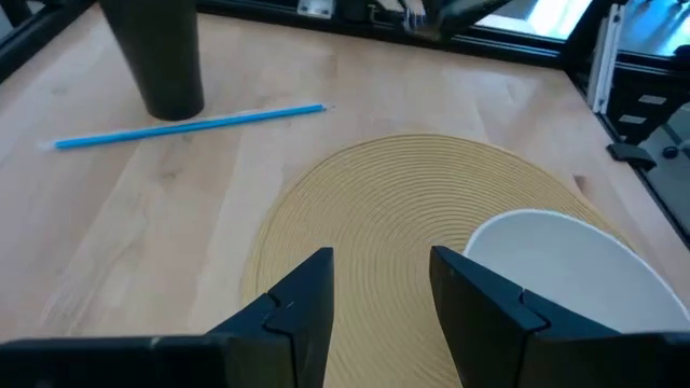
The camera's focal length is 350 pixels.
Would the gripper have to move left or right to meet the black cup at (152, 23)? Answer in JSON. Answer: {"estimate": "left"}
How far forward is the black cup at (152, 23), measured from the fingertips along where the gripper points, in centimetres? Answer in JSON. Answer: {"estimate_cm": 21.5}
